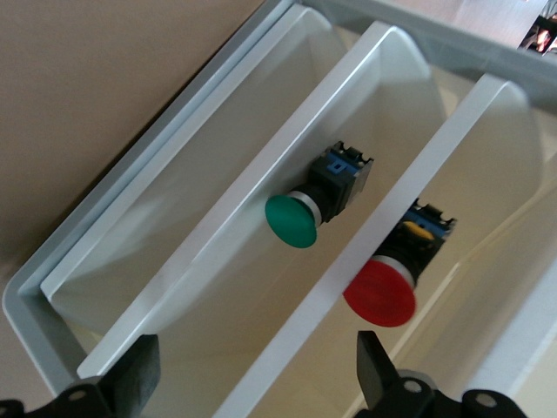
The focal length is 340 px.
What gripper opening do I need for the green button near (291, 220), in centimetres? Around 3.7 centimetres across.
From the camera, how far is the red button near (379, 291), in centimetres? I'd estimate 17.3 centimetres.
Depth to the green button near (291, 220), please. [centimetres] It's 19.6 centimetres away.
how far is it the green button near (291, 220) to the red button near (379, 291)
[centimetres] They're about 6.2 centimetres apart.
